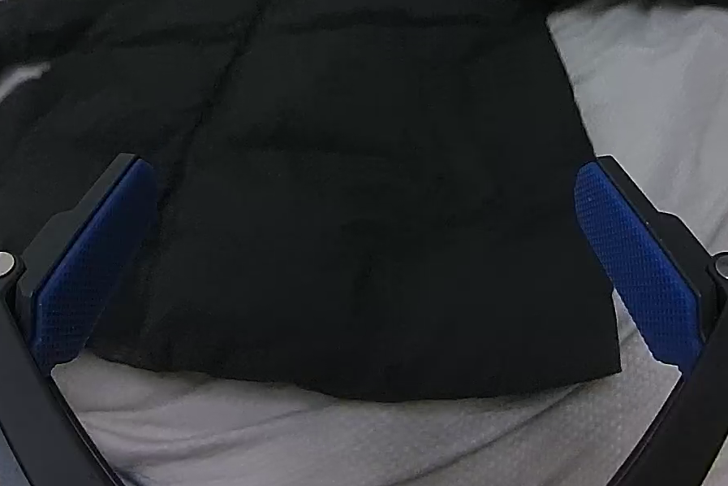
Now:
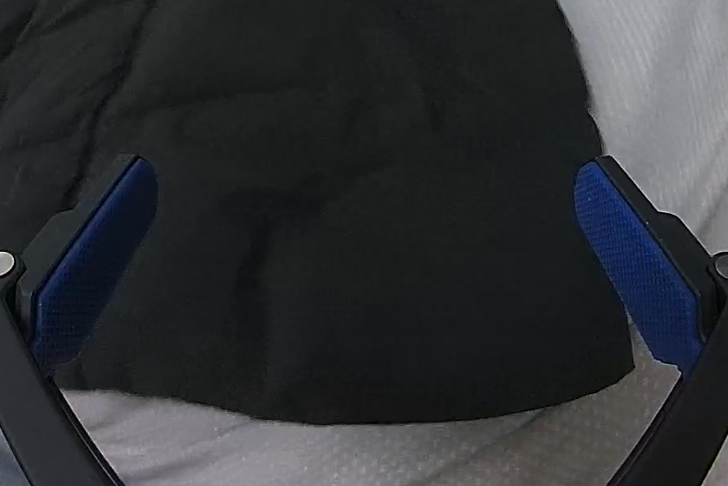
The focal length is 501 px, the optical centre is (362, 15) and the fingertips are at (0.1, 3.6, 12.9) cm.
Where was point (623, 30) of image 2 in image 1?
[627, 160]
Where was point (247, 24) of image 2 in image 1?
[343, 97]
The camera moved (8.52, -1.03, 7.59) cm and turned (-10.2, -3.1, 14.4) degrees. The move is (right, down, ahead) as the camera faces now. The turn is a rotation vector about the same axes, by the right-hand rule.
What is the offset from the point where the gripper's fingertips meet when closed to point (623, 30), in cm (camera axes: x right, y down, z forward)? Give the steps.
In image 1: (627, 160)
Lens distortion: too large to triangulate
Estimated depth ≈ 24.8 cm
Right of the camera ≈ 14.3 cm
Down from the camera ≈ 0.8 cm
Offset = (right, down, depth) - fingertips = (14.3, 0.8, 24.8) - (0.1, 3.6, 12.9) = (14.2, -2.8, 11.9) cm
Would the fingertips close on that exact spot? no
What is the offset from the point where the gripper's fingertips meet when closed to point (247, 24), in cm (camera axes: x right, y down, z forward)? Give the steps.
In image 1: (343, 97)
Lens distortion: small
Corrected for the turn = (343, 97) rotated by (10.2, 3.1, -14.4) degrees = (380, 7)
Parallax in x = 380 - 247 = 133 px
Pixels from centre = 380 - 362 = 18 px
Depth = (focal length × move right - pixels from centre × move ahead) / parallax = (501 × 8.52 - 18 × 7.59) / 133 = (4268.52 - 136.62) / 133 = 4131.9 / 133 = 31.1 cm
Right of the camera = (x - centre x) × depth / focal length = (247 - 362) × 31.1 / 501 = -7.1 cm
Down from the camera = (y - centre y) × depth / focal length = (24 - 15) × 31.1 / 501 = 0.6 cm
Offset = (right, down, depth) - fingertips = (-7.1, 0.6, 31.1) - (0.1, 3.6, 12.9) = (-7.2, -3.0, 18.2) cm
Would the fingertips close on that exact spot? no
